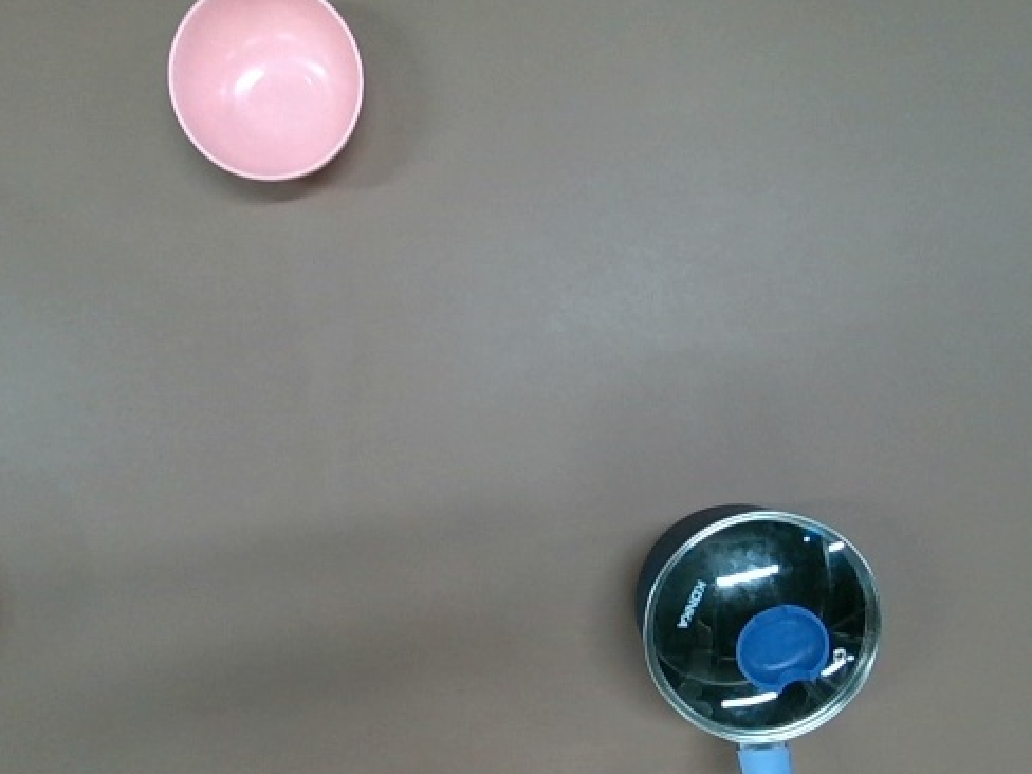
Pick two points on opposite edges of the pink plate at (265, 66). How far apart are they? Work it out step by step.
Physical size ~ 13.5 cm
Edge pixels: (170, 87), (362, 87)
Size in the image = 362 - 170 = 192 px
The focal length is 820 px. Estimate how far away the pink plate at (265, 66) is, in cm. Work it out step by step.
Distance from the camera = focal length * physical size / size in the image = 820 * 13.5 / 192 = 57.7 cm
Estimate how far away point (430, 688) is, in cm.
67.4
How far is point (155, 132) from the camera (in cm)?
61.4
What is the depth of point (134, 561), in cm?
65.9
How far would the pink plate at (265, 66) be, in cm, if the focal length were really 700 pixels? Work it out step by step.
Distance from the camera = focal length * physical size / size in the image = 700 * 13.5 / 192 = 49.2 cm
